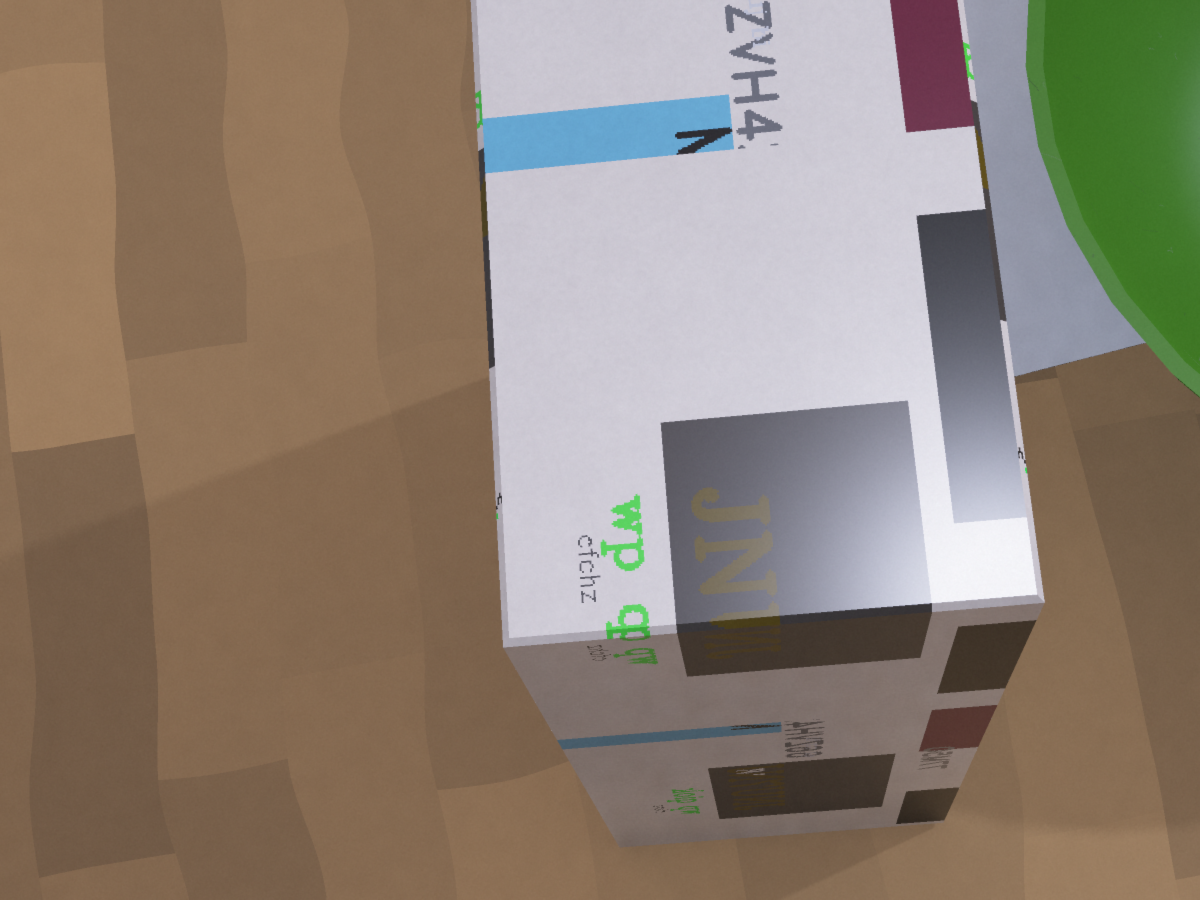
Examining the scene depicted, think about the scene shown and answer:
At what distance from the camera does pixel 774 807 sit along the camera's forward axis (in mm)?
349

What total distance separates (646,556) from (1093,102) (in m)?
0.195

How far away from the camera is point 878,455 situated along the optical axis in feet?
0.760

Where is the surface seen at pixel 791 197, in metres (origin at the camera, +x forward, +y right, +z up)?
(0.242, 0.022, 0.029)

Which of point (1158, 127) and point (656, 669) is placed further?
point (1158, 127)

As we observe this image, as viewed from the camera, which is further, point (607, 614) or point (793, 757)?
point (793, 757)

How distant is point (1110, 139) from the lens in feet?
1.284

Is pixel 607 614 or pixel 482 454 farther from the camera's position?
pixel 482 454

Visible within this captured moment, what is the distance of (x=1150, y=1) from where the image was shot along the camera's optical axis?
15.88 inches

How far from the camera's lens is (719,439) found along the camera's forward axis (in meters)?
0.234

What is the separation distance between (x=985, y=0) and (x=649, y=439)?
0.748ft

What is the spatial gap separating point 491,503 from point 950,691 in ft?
0.508

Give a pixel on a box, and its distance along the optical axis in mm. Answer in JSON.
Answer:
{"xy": [750, 406], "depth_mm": 235}

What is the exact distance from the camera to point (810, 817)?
36.3cm

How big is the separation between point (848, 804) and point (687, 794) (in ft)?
0.114

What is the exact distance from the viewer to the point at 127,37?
446mm

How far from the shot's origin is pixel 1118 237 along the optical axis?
379 mm

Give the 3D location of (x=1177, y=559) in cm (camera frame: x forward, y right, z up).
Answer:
(39.1, 10.7, -2.0)
